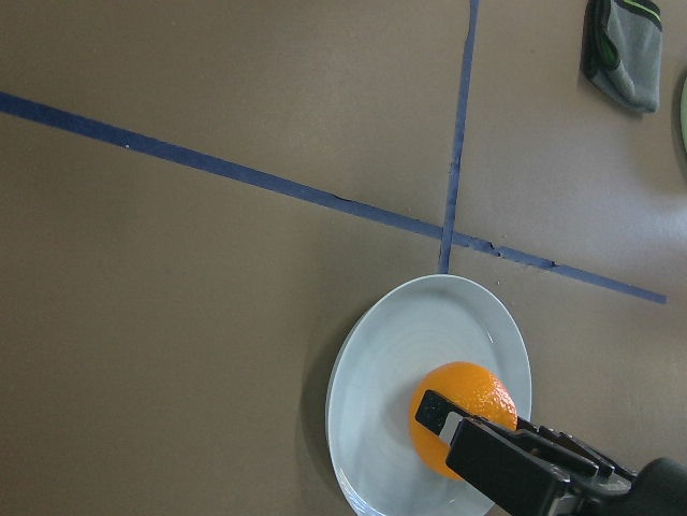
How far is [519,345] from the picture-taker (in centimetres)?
40.6

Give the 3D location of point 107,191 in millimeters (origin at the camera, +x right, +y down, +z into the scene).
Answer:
(-128, -37, 271)

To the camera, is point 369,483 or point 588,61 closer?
point 369,483

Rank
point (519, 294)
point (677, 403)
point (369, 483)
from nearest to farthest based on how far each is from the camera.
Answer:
point (369, 483) < point (519, 294) < point (677, 403)

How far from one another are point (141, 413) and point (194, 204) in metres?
0.12

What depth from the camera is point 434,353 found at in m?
0.38

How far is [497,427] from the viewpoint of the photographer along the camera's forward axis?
0.988 feet

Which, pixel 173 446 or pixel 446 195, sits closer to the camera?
pixel 173 446

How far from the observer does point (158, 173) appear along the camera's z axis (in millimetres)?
284

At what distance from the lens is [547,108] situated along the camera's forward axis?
460mm

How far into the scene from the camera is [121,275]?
0.27 meters

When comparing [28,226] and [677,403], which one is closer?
[28,226]

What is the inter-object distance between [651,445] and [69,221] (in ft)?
1.92

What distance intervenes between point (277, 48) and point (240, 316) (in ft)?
0.57

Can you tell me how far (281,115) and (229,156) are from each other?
47mm

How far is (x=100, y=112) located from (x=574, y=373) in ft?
1.45

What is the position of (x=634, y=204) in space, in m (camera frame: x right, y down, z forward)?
(0.309, -0.060, 0.529)

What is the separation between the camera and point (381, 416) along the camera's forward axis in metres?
0.35

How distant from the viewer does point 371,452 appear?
347mm

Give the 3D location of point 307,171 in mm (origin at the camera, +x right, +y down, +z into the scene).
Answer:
(-24, -59, 332)

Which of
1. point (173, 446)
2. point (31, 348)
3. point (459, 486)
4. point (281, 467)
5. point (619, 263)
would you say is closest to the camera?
point (31, 348)

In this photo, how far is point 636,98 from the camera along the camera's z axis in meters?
0.51

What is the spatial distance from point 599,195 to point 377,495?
0.36 meters
